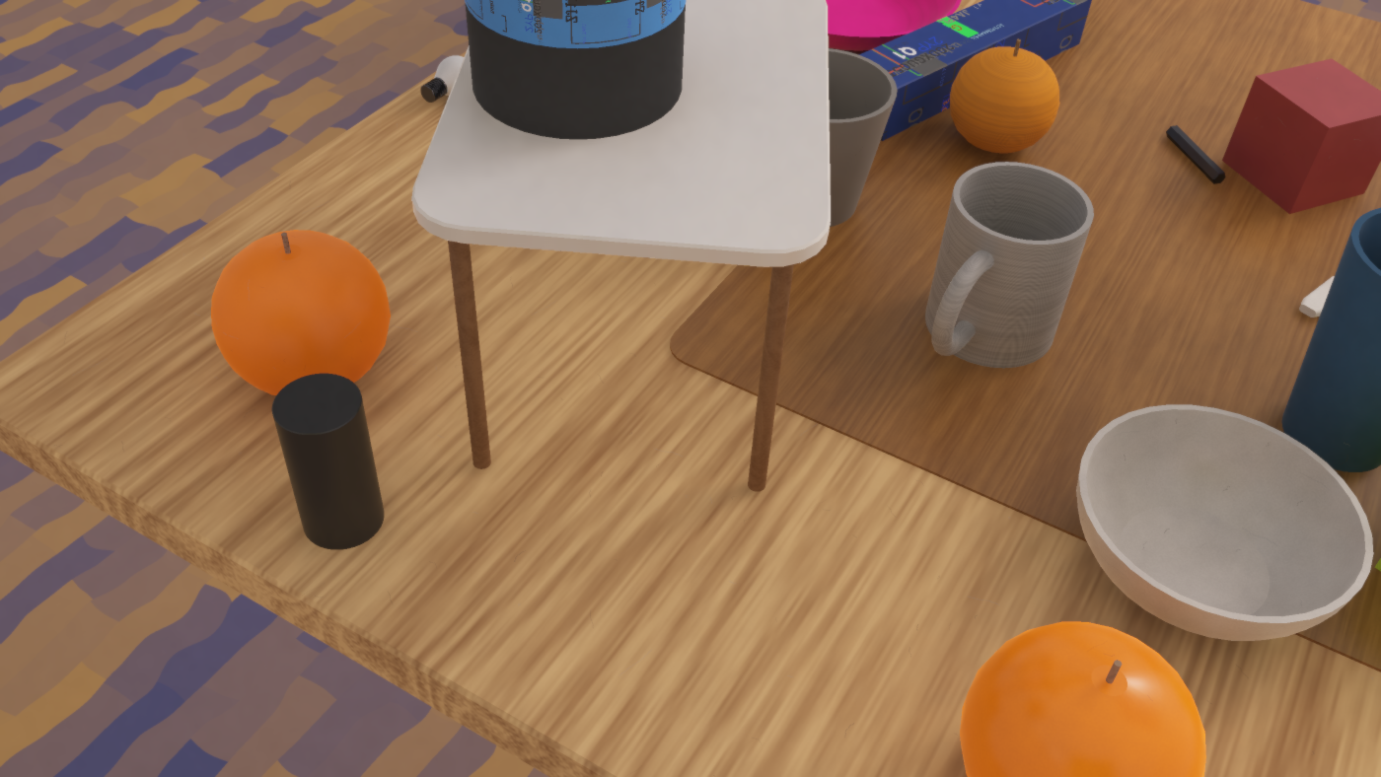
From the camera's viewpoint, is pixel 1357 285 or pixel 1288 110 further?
pixel 1288 110

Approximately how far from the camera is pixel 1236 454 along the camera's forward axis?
0.564 meters

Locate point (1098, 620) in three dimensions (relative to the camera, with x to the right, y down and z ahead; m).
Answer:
(0.171, 0.097, 0.530)

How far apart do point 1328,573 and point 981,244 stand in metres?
0.205

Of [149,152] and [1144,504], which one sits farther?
[149,152]

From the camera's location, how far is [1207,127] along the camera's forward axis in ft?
2.653

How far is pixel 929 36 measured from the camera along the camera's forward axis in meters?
0.804

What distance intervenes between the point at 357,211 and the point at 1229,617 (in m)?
0.491

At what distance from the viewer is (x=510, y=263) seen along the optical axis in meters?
0.682

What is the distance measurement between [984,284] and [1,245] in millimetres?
1811

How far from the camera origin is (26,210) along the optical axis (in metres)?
2.011

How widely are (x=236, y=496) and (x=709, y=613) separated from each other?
216mm

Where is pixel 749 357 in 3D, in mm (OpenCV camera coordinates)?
(29, -16, 635)

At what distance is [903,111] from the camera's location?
0.776 meters

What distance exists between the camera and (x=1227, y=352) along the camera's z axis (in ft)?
2.142

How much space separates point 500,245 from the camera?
18.12 inches

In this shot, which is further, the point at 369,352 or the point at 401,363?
the point at 401,363

